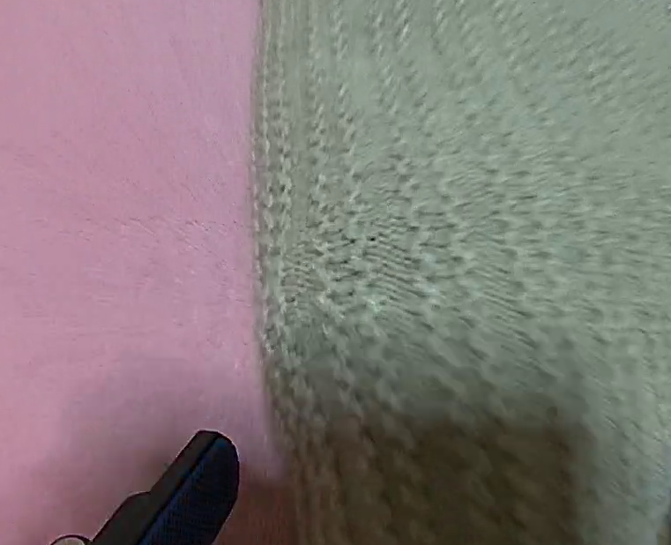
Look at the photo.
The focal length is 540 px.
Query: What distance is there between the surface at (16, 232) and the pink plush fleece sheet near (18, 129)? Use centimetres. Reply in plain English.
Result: I'd say 3.6 cm.
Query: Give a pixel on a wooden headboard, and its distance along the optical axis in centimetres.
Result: I can't spot any wooden headboard.
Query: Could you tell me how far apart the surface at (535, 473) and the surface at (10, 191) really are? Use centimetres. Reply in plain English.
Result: The distance is about 15.3 cm.
